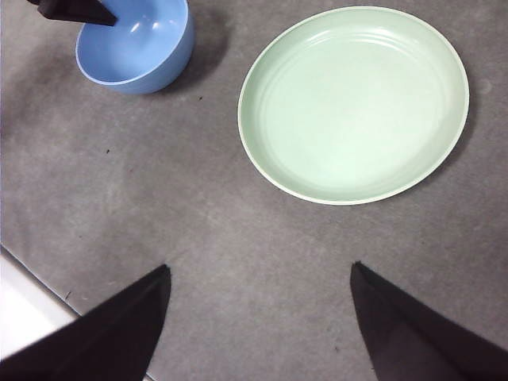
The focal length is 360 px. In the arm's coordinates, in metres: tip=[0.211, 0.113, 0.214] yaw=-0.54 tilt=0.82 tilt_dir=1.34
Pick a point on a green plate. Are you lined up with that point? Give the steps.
Green plate: at (353, 103)
Going straight down, the gripper lands at: (332, 314)
Error right in the picture ≈ 0.035 m
Error up in the picture ≈ 0.189 m
Picture right, in the arm's axes = (cos(yaw), sin(yaw)) = (cos(-0.54), sin(-0.54)) = (0.858, -0.514)
Picture up, in the arm's axes = (-sin(yaw), cos(yaw)) = (0.514, 0.858)
Move = error right · picture right + error up · picture up = 0.035 · (0.858, -0.514) + 0.189 · (0.514, 0.858) = (0.127, 0.144) m
Target = tip + move = (0.211, 0.113) + (0.127, 0.144) = (0.338, 0.257) m
Length of the move = √(0.127² + 0.144²) = 0.192 m
Lined up (within 0.02 m)? 0.192 ≥ 0.02, so no
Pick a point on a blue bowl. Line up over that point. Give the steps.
Blue bowl: at (136, 55)
Going straight down, the gripper lands at: (332, 314)
Error right in the picture ≈ -0.208 m
Error up in the picture ≈ 0.294 m
Picture right, in the arm's axes = (cos(yaw), sin(yaw)) = (cos(-0.54), sin(-0.54)) = (0.858, -0.514)
Picture up, in the arm's axes = (-sin(yaw), cos(yaw)) = (0.514, 0.858)
Move = error right · picture right + error up · picture up = -0.208 · (0.858, -0.514) + 0.294 · (0.514, 0.858) = (-0.027, 0.359) m
Target = tip + move = (0.211, 0.113) + (-0.027, 0.359) = (0.184, 0.472) m
Length of the move = √((-0.027)² + 0.359²) = 0.360 m
Lined up before the move (within 0.02 m)? 0.360 ≥ 0.02, so no
